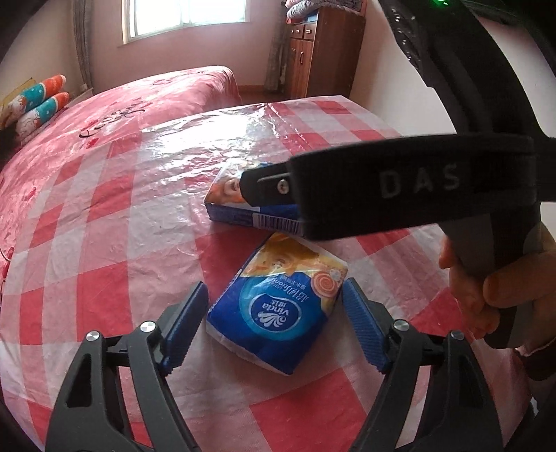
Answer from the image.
How far are the checked tabletop @ 104,216 and the spot at 252,335 from each other (centimeters)? Round it. About 17 centimeters
depth from camera for the checked tabletop @ 104,216
Give it in centimeters. Round it. About 15 centimeters
Checking: how far is the spot at 248,290 from my camera right now (centimeters)? Round it. About 11 centimeters
is the spot at 176,393 further away than 4 centimeters from cam
True or false? True
